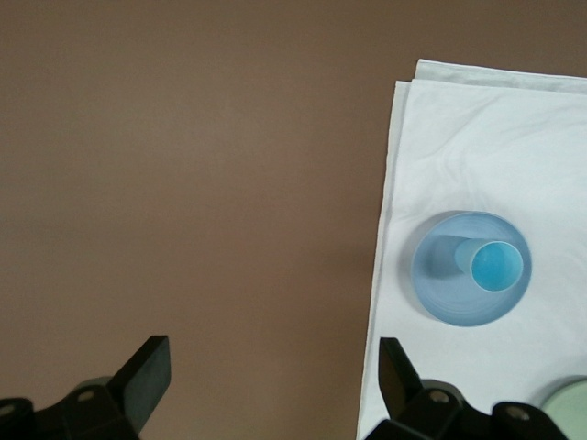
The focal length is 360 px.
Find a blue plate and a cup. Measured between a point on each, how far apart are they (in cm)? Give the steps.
Blue plate: at (447, 292), depth ≈ 60.1 cm
Cup: at (493, 263), depth ≈ 55.2 cm
Difference in the image plane ≈ 7.6 cm
Depth difference = 60.1 - 55.2 = 4.9 cm
Straight-line distance = √(difference in the image plane² + depth difference²) = √(7.6² + 4.9²) = 9.0 cm
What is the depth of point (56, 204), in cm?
61.8
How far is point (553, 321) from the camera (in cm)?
61.3
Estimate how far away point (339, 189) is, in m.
0.595
